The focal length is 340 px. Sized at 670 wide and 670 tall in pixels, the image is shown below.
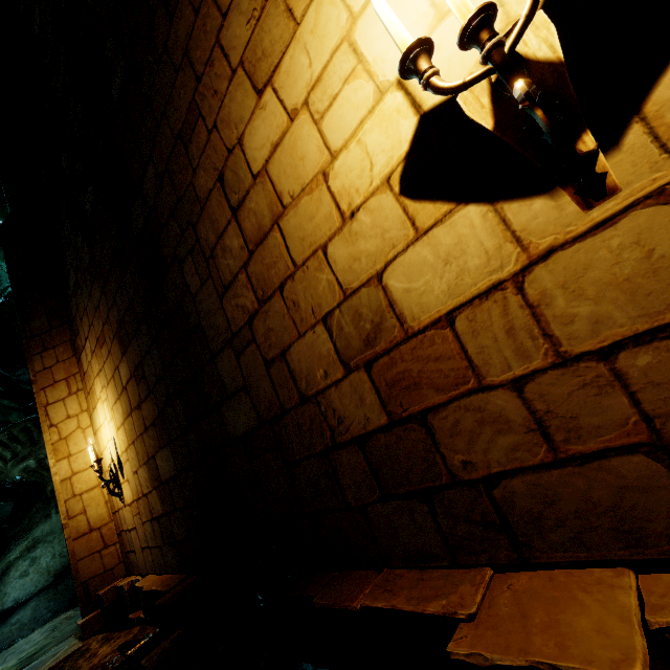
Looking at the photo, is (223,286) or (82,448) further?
(82,448)

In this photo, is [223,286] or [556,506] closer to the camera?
[556,506]

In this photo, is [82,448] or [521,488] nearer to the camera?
[521,488]

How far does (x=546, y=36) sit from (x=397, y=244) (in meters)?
0.78

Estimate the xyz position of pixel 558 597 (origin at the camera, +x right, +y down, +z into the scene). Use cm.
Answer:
(73, 85, 109)

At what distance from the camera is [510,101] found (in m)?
1.10

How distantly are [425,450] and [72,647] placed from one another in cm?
671

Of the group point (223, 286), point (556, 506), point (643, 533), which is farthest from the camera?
point (223, 286)

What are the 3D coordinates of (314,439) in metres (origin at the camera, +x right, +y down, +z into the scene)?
(-0.12, 0.62, 2.00)

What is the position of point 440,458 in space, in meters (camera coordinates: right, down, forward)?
(0.46, 0.54, 1.47)

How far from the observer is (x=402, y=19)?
4.45 ft

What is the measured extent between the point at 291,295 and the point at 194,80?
6.10 feet

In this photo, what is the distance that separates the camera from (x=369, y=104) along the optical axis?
4.91ft

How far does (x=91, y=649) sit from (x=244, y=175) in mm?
6399

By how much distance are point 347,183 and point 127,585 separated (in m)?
6.27

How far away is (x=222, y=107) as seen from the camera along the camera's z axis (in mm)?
2246

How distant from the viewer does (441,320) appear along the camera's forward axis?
139 cm

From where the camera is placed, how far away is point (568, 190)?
1.04m

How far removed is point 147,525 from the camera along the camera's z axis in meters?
4.41

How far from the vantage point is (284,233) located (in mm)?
1971

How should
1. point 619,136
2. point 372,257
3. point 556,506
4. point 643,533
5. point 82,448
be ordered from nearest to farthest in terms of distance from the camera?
point 619,136 < point 643,533 < point 556,506 < point 372,257 < point 82,448

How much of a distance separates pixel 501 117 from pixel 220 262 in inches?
77.8

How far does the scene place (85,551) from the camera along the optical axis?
5.52 metres
